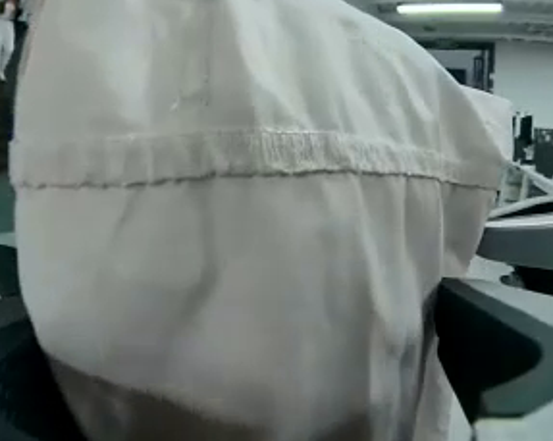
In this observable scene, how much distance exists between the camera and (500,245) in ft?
0.62

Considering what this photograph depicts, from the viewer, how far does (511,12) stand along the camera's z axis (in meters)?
2.65

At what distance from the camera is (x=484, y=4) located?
2168 millimetres

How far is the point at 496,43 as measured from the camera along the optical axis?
3.38 meters

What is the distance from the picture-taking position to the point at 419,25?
11.391 feet

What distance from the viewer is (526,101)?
3.49 meters

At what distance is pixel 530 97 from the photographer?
3.43 m

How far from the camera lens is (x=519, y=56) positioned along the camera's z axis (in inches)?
129.40
